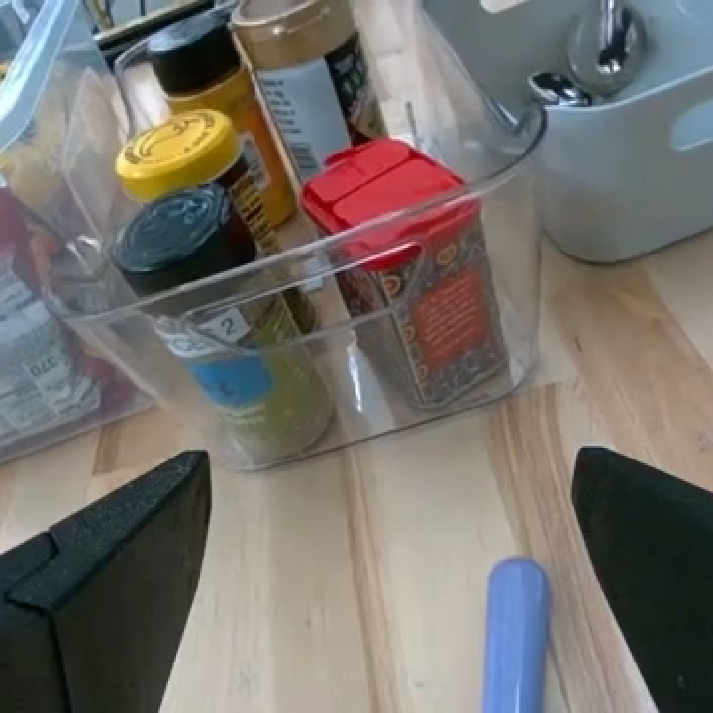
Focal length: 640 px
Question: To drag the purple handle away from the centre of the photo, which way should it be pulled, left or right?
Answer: right

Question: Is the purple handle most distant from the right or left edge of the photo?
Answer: left

